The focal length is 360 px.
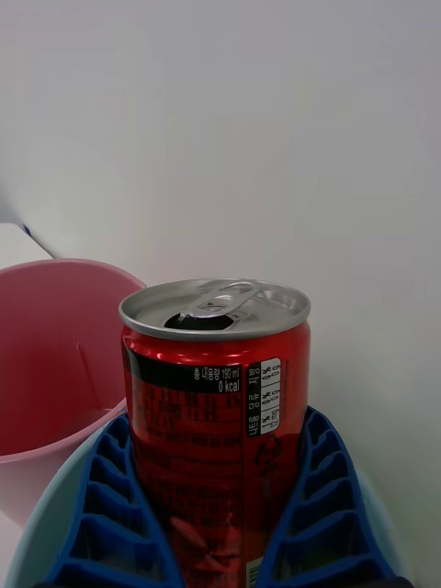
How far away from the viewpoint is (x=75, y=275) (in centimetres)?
29.7

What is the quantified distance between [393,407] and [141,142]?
327 mm

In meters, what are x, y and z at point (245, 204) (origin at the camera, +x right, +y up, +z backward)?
(0.024, 0.075, -0.294)

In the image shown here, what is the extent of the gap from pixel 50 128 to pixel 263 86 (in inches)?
13.51

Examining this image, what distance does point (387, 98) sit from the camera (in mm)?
190

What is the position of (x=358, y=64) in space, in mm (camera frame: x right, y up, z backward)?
(76, 124, -191)

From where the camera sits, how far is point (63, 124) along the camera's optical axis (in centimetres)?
43.3

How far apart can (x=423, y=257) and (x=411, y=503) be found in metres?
0.240

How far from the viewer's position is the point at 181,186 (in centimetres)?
33.8

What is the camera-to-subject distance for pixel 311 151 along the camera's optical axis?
233 mm

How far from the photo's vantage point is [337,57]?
0.196m

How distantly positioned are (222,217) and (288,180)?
0.262 feet

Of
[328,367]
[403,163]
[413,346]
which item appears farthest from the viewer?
[328,367]

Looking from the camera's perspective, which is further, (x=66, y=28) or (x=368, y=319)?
(x=66, y=28)

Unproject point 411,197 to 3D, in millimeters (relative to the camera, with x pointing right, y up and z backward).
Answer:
(112, 57, -206)

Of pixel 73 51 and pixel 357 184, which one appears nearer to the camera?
pixel 357 184

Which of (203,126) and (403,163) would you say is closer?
(403,163)

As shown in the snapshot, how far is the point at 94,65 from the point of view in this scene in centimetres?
34.2

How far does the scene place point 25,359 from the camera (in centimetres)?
30.9

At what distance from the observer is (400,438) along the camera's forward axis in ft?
0.976

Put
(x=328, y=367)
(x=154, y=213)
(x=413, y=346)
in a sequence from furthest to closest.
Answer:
(x=154, y=213) > (x=328, y=367) > (x=413, y=346)

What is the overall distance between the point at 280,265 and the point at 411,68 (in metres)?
0.155

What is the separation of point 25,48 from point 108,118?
0.526 ft
